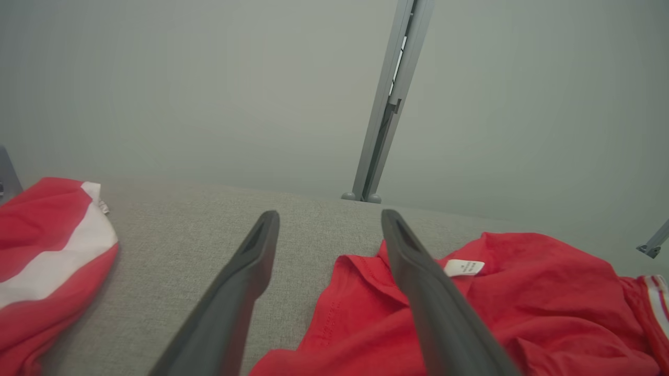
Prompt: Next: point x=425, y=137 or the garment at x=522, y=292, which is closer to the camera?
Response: garment at x=522, y=292

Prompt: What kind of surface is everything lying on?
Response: A flat, speckled grey surface

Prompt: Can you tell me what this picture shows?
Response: Two dark gripper fingers reach over a grey surface where red cloth items, some with white stripes, lie to the left and right, with a pale wall and metal uprights behind.

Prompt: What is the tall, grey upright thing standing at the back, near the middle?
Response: It looks like a metal post or frame upright with a slot running along it.

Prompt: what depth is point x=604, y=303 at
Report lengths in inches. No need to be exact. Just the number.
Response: 9

